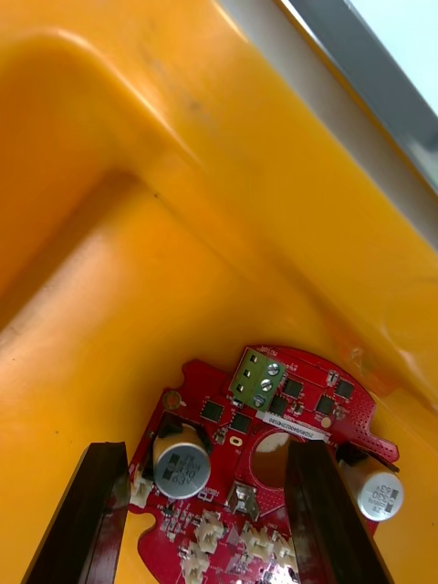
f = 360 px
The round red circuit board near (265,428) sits 4.7 inches from the camera.
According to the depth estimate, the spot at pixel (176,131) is 3.9 inches from the camera.
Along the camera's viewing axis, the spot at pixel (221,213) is 4.3 inches out.
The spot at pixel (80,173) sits 4.1 inches from the camera.
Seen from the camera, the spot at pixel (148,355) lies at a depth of 4.6 inches.
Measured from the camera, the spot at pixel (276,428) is 4.7 inches away.
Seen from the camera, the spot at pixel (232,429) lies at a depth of 4.6 inches.
